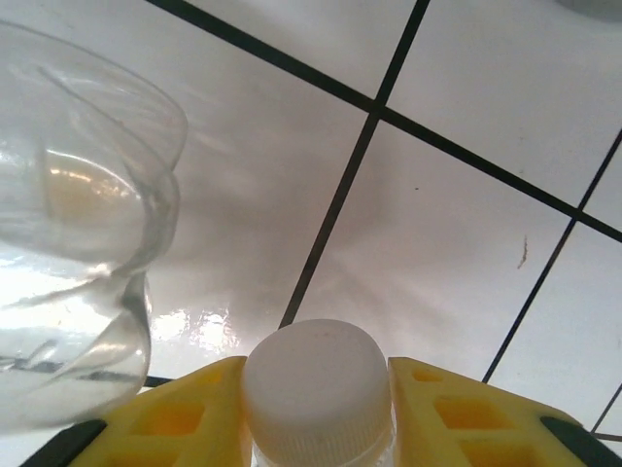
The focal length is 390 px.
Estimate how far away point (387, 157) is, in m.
0.117
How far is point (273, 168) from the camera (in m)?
0.107
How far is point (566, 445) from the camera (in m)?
0.055
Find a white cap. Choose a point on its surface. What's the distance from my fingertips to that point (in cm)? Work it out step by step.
Where the fingertips would meet: pixel (319, 379), depth: about 9.3 cm
White cap: pixel (316, 391), depth: about 7.7 cm
Ahead = object depth - fingertip depth = 7.7 - 9.3 = -1.6 cm
Right of the fingertips: about -0.1 cm
Down from the fingertips: about -0.4 cm
Distance = sqrt(ahead^2 + right^2 + down^2) = sqrt((-1.6)^2 + (-0.1)^2 + (-0.4)^2) = 1.7 cm
